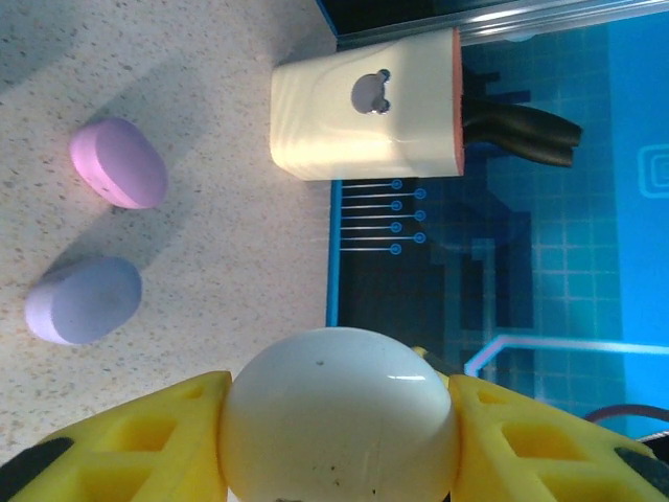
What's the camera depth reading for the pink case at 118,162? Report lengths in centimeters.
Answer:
23.3 centimetres.
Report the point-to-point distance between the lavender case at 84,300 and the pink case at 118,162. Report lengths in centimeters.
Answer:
Around 8.0 centimetres.
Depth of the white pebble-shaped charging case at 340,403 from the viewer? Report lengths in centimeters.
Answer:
I'd say 7.0 centimetres.
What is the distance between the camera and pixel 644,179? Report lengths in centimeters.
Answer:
56.4 centimetres.
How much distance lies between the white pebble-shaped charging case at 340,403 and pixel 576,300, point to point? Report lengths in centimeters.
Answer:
About 61.1 centimetres, straight-line.
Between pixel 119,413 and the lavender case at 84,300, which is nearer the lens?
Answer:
Going with pixel 119,413.
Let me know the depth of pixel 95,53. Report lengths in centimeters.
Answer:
Roughly 24.6 centimetres.
